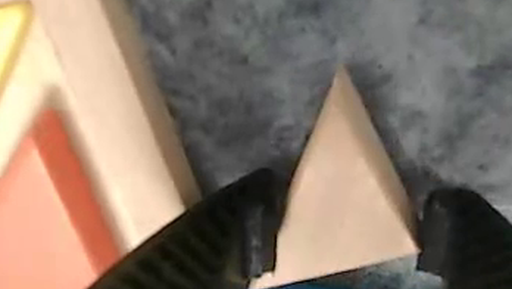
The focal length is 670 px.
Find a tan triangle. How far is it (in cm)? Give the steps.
Position in the image: (349, 220)
Edges: (295, 176), (411, 218)
Size in pixels = √((411 - 295)² + (218 - 176)²) = 123 px
Actual size ≈ 2.2 cm
Distance from the camera = focal length × actual size / size in pixels = 670 × 2.2 / 123 = 12.0 cm
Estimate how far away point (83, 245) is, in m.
0.124
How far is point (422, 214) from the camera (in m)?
0.124
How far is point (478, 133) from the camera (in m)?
0.119
